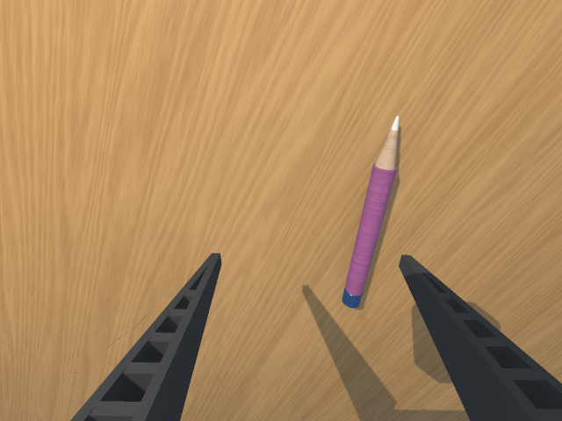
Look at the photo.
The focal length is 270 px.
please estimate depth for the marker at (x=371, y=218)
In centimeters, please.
approximately 14.9 cm
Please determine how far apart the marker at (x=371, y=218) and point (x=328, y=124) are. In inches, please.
approximately 2.3 in
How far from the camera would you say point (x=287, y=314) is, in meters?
approximately 0.201 m
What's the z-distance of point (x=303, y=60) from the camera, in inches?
approximately 4.9 in
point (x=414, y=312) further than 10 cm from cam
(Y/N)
Y
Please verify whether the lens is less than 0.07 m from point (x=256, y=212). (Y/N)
N
